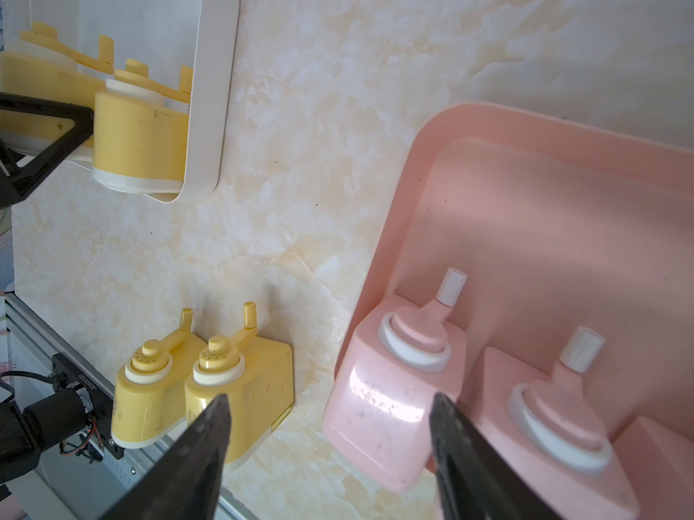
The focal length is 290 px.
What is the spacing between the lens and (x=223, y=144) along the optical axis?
255 mm

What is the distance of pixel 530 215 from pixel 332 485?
0.258 meters

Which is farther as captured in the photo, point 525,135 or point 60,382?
point 60,382

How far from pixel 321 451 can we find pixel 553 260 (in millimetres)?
230

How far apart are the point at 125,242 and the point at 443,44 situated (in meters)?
0.382

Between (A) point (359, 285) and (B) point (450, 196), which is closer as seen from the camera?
(B) point (450, 196)

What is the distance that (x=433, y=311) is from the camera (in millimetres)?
169

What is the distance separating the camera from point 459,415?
95mm

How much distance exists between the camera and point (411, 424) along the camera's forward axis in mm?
135

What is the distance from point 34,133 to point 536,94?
12.88 inches

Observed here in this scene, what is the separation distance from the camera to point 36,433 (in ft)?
1.209

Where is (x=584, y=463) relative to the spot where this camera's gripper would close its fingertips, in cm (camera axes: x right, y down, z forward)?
(9.2, 2.2, 1.8)

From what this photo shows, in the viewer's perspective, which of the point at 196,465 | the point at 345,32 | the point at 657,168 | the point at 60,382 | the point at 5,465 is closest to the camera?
the point at 196,465

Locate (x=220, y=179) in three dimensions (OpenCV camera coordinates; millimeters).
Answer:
(-119, -71, 263)

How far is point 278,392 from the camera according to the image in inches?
9.49

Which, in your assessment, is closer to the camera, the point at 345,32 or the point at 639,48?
the point at 639,48

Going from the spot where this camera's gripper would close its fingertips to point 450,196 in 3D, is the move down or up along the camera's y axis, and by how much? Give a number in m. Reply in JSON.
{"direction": "up", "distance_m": 0.085}

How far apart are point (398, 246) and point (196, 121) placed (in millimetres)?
177

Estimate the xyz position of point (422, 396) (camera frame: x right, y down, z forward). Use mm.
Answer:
(32, 55, 131)

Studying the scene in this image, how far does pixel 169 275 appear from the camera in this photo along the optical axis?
0.313m

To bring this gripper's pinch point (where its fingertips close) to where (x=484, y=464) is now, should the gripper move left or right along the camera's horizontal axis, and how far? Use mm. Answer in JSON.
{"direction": "right", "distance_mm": 40}

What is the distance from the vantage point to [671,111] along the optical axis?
0.476 ft

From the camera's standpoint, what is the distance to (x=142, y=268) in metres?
0.332

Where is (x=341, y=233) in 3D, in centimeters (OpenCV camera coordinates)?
(-0.5, -1.9, 22.2)

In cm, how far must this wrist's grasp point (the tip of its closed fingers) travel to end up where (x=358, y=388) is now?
4.8

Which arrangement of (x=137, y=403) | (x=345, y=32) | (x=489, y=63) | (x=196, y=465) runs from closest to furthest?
(x=196, y=465) < (x=489, y=63) < (x=345, y=32) < (x=137, y=403)

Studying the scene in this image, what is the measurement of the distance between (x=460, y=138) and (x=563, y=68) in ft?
0.185
